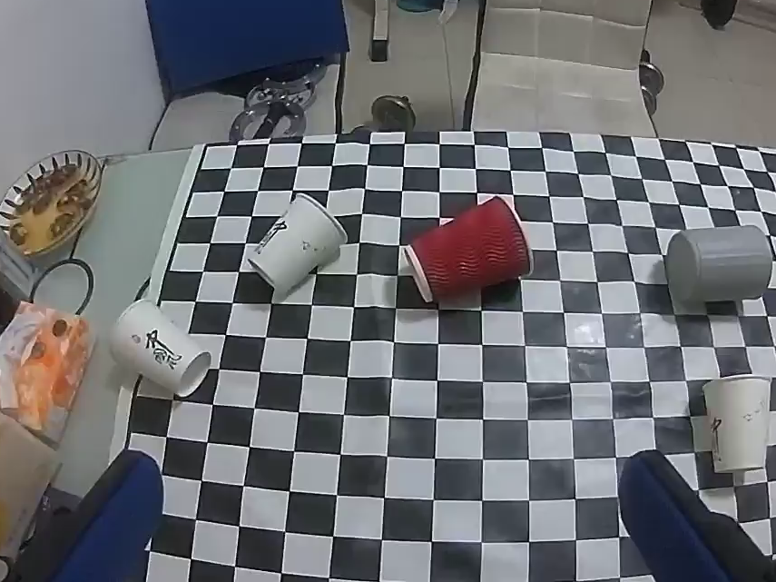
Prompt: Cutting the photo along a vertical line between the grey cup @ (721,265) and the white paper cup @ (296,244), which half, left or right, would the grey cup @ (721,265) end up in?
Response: right

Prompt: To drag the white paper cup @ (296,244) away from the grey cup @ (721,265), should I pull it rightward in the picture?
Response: no

